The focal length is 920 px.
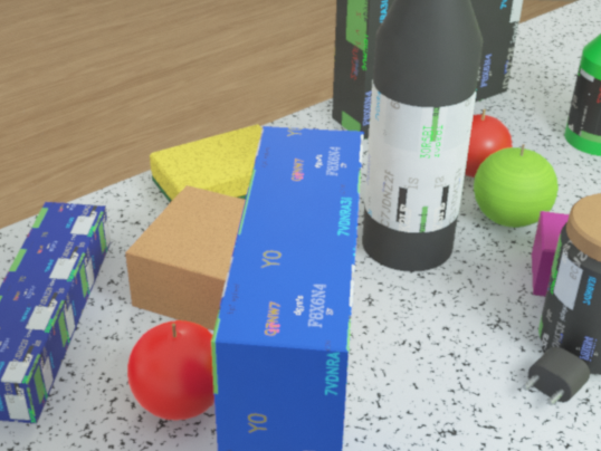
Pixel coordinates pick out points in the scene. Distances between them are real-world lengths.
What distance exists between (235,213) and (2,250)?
0.662 ft

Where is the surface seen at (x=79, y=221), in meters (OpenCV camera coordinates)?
(-0.173, -0.003, 0.721)

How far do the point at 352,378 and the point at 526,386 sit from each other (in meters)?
0.118

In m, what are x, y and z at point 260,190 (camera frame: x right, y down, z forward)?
(-0.018, -0.016, 0.428)

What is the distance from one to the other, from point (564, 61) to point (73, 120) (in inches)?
67.64

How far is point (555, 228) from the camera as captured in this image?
2.337ft

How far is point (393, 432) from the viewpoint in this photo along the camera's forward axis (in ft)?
1.989

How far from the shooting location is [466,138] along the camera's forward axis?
0.687 meters

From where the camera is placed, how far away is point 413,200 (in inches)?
27.48

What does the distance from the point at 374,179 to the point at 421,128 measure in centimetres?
6.6

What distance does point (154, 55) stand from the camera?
281.6cm

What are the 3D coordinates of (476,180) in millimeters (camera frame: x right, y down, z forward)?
(148, -38, 778)

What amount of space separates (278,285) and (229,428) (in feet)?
0.203

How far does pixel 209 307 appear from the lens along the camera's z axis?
667mm

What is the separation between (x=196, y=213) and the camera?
70.8cm

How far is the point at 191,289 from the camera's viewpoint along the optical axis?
66.4 cm

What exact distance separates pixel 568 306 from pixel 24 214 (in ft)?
5.662

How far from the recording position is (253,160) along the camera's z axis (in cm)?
81.7
